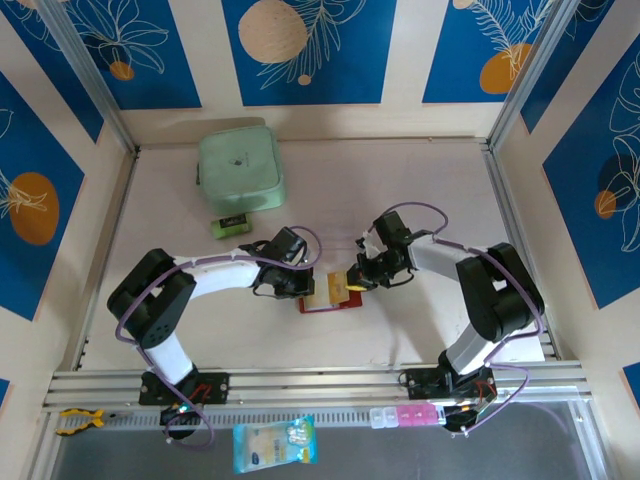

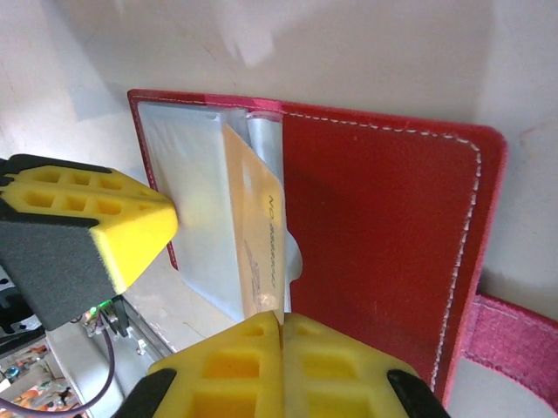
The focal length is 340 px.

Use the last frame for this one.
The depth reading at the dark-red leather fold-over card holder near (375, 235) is 9.2 cm.
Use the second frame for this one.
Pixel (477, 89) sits 6.6 cm from the camera.
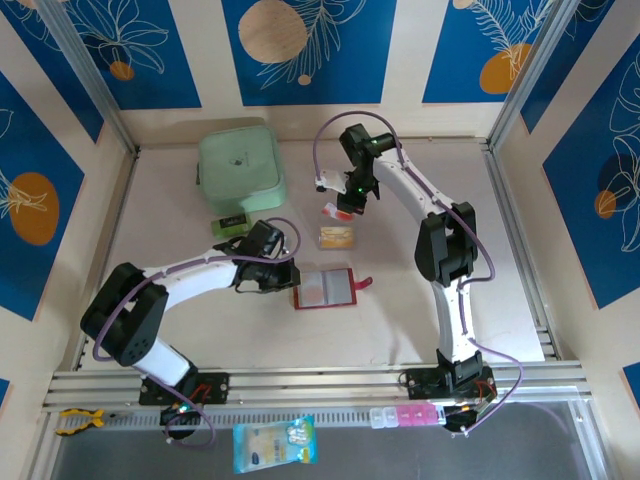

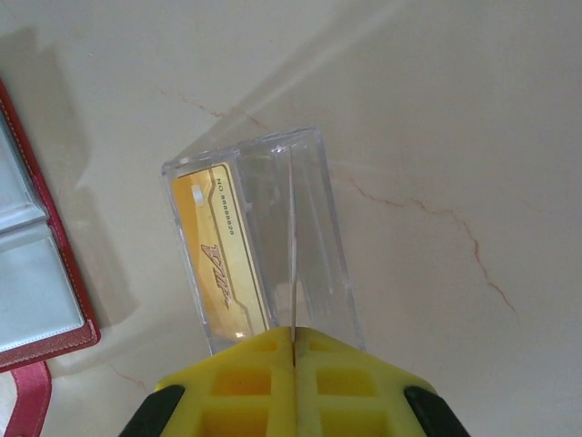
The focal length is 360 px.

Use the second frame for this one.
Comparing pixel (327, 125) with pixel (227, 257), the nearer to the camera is pixel (327, 125).
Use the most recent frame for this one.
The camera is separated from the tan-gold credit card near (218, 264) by 16.9 cm.
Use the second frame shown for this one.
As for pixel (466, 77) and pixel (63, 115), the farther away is pixel (63, 115).
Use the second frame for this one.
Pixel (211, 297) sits 16.7 cm from the camera.
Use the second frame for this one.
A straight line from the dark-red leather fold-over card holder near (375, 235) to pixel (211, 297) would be 10.2 cm long.
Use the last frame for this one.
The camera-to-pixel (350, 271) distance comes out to 20.0 cm.
